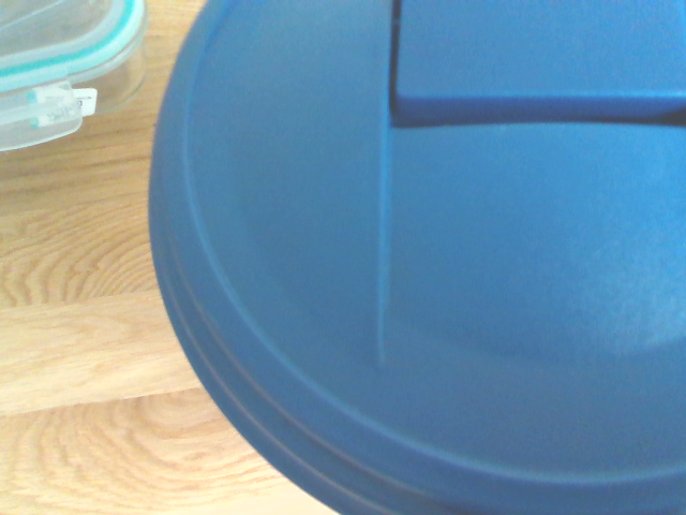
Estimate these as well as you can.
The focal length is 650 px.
depth at the spot at (180, 363): 0.283 m.
